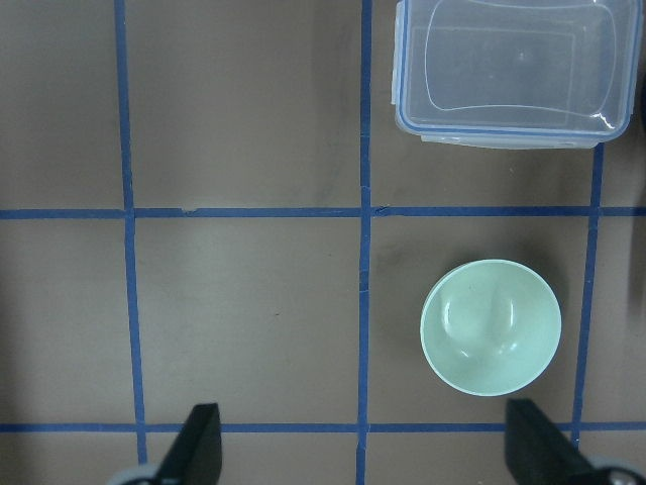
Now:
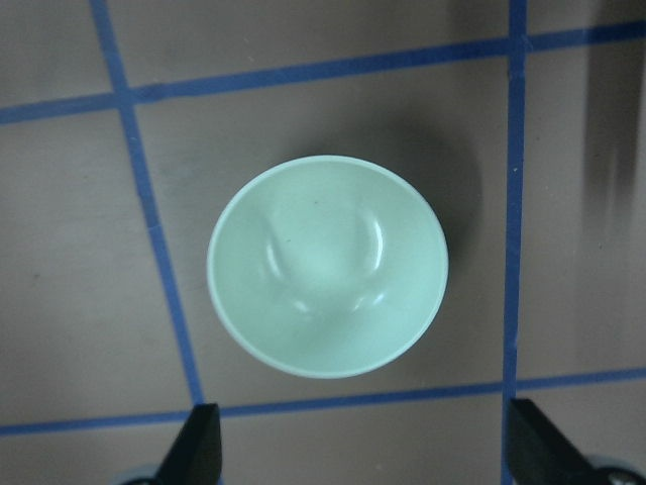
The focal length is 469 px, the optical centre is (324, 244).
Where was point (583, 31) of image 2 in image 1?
[630, 209]
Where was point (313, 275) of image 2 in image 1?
[460, 333]
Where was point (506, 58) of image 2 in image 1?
[587, 217]
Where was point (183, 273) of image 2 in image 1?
[373, 323]
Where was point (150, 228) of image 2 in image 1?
[361, 291]
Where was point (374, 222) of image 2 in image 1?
[510, 302]
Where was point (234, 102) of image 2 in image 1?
[431, 223]
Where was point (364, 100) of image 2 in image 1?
[506, 231]
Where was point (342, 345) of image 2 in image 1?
[482, 379]
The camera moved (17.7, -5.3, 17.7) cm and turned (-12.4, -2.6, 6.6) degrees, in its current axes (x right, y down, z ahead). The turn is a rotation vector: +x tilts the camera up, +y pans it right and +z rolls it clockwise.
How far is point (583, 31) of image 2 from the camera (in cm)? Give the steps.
Match in image 1: (630, 209)
Lens distortion: small
With the camera's turn undone = (630, 209) rotated by (12.4, 2.6, -6.6) degrees = (665, 61)
Disparity in x = 665 - 583 = 82 px
Pixels from centre = 665 - 324 = 341 px
Depth = (focal length · move right - pixels from centre · move ahead) / disparity = (469 · 17.7 - 341 · 17.7) / 82 = (8301.3 - 6035.7) / 82 = 2265.6 / 82 = 27.6 cm
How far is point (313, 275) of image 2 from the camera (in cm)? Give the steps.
Match in image 1: (460, 333)
Lens distortion: small
With the camera's turn undone = (460, 333) rotated by (12.4, 2.6, -6.6) degrees = (485, 214)
Disparity in x = 485 - 313 = 172 px
Pixels from centre = 485 - 324 = 161 px
Depth = (focal length · move right - pixels from centre · move ahead) / disparity = (469 · 17.7 - 161 · 17.7) / 172 = (8301.3 - 2849.7) / 172 = 5451.6 / 172 = 31.7 cm
